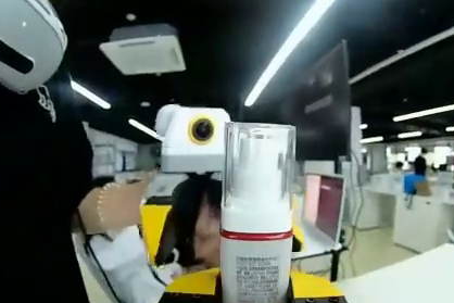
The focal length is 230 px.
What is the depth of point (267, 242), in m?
0.084
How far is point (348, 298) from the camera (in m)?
0.591
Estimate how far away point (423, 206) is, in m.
2.205
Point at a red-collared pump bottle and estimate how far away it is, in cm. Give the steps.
Pixel: (259, 169)
Edge pixels: (221, 242), (291, 244)
Size in the image = √((291 − 221)² + (244 − 242)²) = 70 px
Physical size ≈ 2.7 cm
Distance from the camera = focal length × physical size ÷ size in the image = 230 × 2.7 ÷ 70 = 8.9 cm
